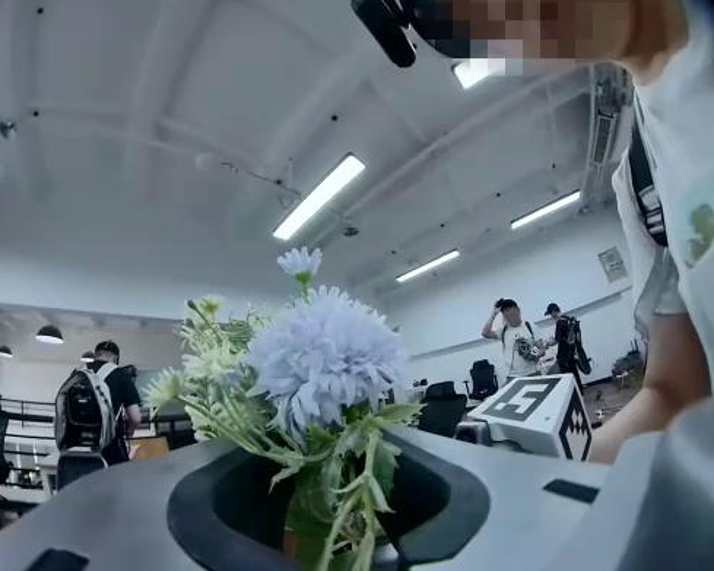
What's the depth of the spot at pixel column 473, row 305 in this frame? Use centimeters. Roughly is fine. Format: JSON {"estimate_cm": 529}
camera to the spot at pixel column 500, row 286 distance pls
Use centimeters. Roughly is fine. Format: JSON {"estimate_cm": 505}
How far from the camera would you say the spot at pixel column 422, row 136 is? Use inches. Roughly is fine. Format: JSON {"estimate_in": 108}
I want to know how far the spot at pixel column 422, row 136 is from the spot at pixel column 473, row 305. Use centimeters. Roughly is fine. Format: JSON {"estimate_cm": 408}
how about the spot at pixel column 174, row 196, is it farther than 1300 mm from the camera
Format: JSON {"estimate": true}
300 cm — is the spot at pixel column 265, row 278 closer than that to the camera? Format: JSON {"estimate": false}
